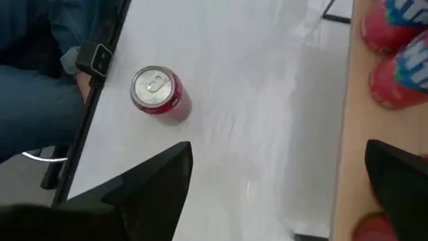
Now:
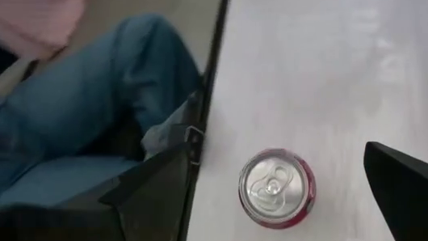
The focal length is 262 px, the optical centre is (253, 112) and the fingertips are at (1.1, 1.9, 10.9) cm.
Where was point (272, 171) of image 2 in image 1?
[153, 78]
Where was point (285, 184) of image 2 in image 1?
[160, 86]
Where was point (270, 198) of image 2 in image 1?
[149, 93]
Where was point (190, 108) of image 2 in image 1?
[102, 30]
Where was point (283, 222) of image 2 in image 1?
[154, 108]
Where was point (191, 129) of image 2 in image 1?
[100, 46]
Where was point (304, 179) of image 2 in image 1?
[172, 85]
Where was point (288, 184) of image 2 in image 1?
[162, 87]
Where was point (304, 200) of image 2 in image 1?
[170, 97]
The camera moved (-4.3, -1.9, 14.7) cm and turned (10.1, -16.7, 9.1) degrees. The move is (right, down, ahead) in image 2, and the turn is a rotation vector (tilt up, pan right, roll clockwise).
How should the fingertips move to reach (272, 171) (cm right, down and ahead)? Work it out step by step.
Same point in image 1: (153, 78)
Lens distortion: small
Corrected for the turn = (153, 78) rotated by (-10.1, 16.7, -9.1) degrees = (234, 135)
Shift in x = 234 − 272 = -38 px
Pixels from centre = 234 − 253 = -19 px
Depth = (focal length × move right − pixels from centre × move ahead) / shift = (262 × (-4.3) − (-19) × 14.7) / (-38) = (-1126.6 − (-279.3)) / (-38) = -847.3 / (-38) = 22.3 cm
Right of the camera = (x − centre x) × depth / focal length = (272 − 253) × 22.3 / 262 = 1.6 cm
Down from the camera = (y − centre y) × depth / focal length = (171 − 112) × 22.3 / 262 = 5.0 cm
Offset = (right, down, depth) − fingertips = (1.6, 5.0, 22.3) − (1.1, 1.9, 10.9) = (0.5, 3.1, 11.4) cm
Is that point where the fingertips would close? no
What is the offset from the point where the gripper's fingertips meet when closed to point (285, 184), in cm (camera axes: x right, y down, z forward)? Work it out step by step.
Same point in image 1: (160, 86)
Lens distortion: small
Corrected for the turn = (160, 86) rotated by (-10.1, 16.7, -9.1) degrees = (241, 141)
Shift in x = 241 − 285 = -44 px
Pixels from centre = 241 − 253 = -12 px
Depth = (focal length × move right − pixels from centre × move ahead) / shift = (262 × (-4.3) − (-12) × 14.7) / (-44) = (-1126.6 − (-176.4)) / (-44) = -950.2 / (-44) = 21.6 cm
Right of the camera = (x − centre x) × depth / focal length = (285 − 253) × 21.6 / 262 = 2.6 cm
Down from the camera = (y − centre y) × depth / focal length = (184 − 112) × 21.6 / 262 = 5.9 cm
Offset = (right, down, depth) − fingertips = (2.6, 5.9, 21.6) − (1.1, 1.9, 10.9) = (1.5, 4.0, 10.7) cm
Is that point where the fingertips would close? no
